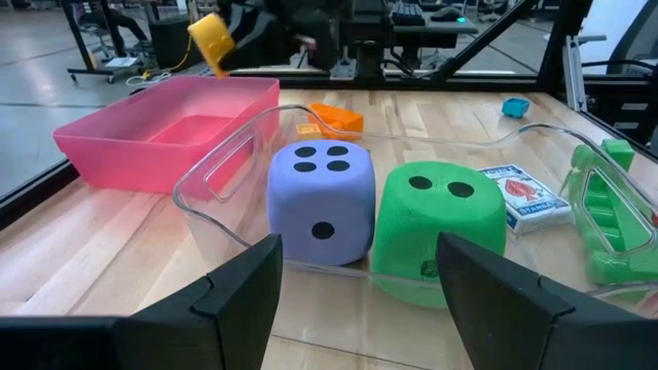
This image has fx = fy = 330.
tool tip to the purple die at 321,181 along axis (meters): 0.12
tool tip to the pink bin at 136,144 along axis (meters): 0.23
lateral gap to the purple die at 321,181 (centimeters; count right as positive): -2
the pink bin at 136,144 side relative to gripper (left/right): left
